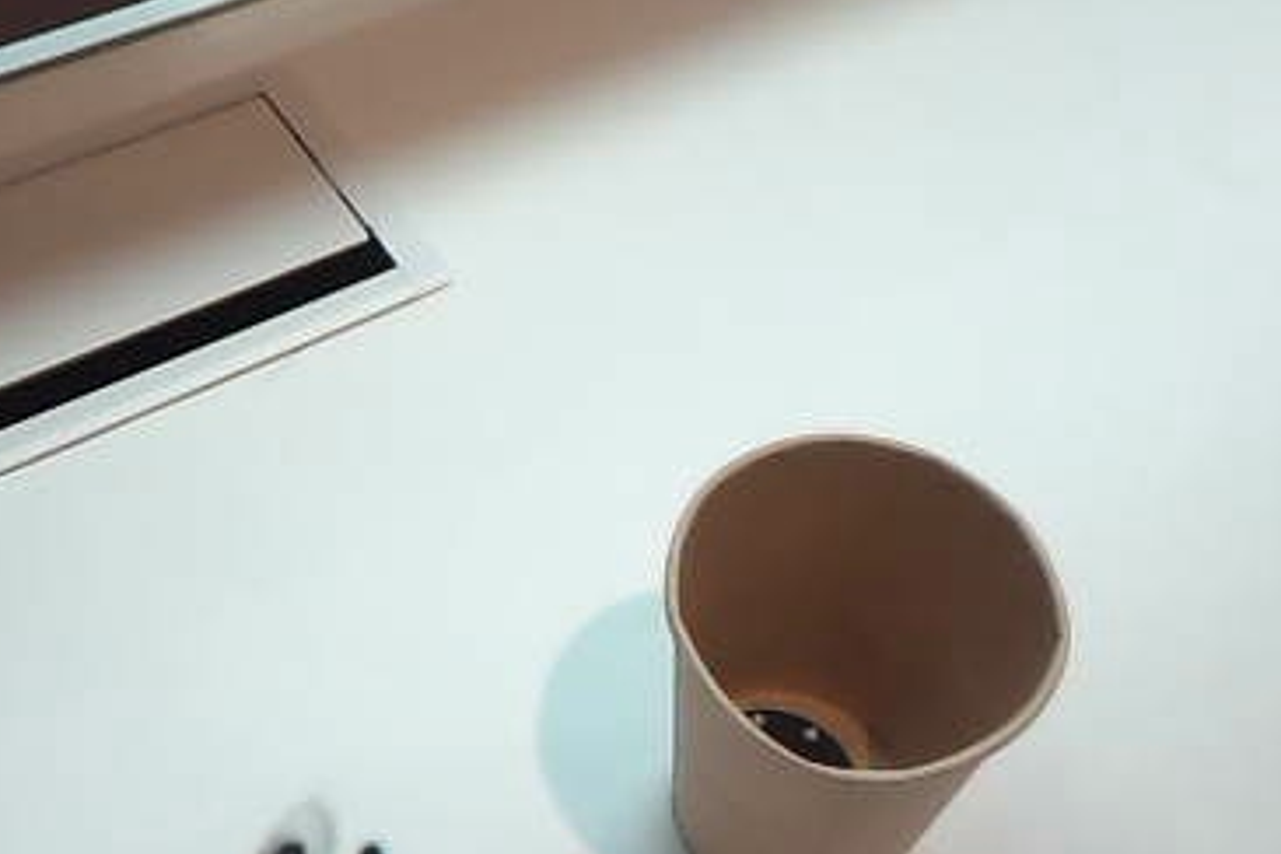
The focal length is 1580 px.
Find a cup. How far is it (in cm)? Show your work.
Position in the image: (862, 610)
Endpoints: (677, 808), (977, 486)
Apparent size = sqrt((977 - 677)^2 + (808 - 486)^2) = 440 px
Actual size: about 9.4 cm
Distance from the camera = focal length * actual size / apparent size = 1580 * 9.4 / 440 = 33.8 cm
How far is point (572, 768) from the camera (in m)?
0.372
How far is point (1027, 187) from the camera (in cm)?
50.8
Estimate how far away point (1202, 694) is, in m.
0.389
